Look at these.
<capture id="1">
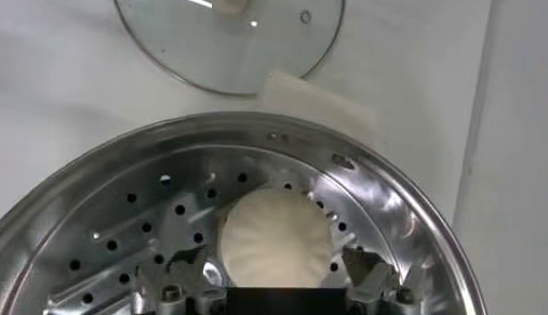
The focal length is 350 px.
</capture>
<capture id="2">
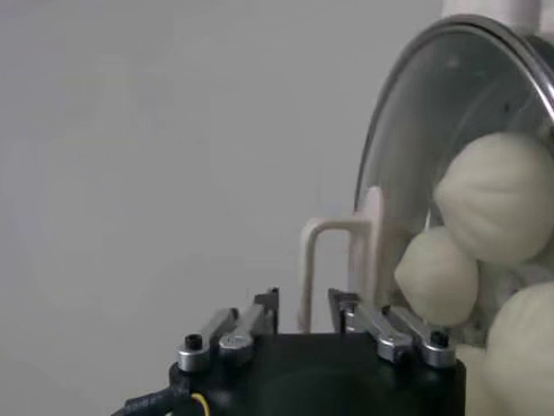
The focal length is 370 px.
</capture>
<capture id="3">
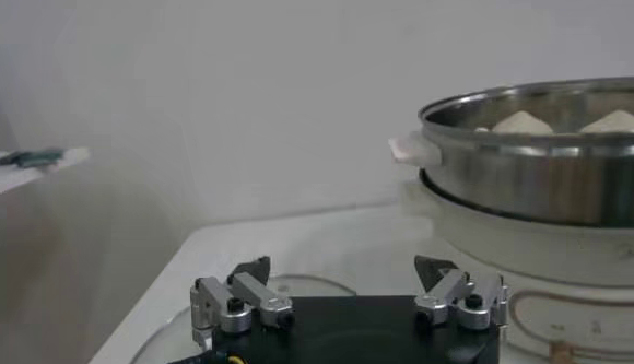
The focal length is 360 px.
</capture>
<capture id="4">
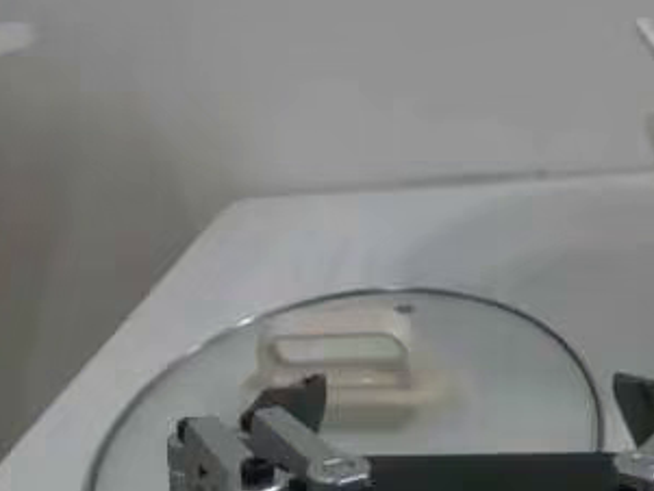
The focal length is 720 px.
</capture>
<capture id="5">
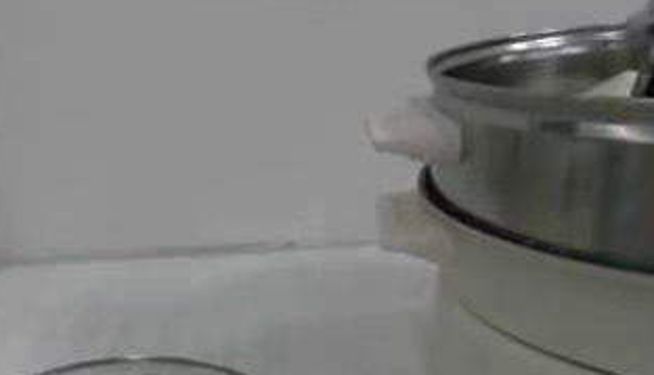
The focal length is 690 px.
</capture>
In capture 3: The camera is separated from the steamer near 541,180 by 10.6 inches.
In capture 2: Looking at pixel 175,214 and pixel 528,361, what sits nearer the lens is pixel 528,361.
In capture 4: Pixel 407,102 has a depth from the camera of 27.7 inches.
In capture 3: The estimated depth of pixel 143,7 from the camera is 24.8 inches.
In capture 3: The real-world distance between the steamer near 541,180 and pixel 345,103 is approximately 17.3 inches.
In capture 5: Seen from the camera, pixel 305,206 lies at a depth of 28.9 inches.
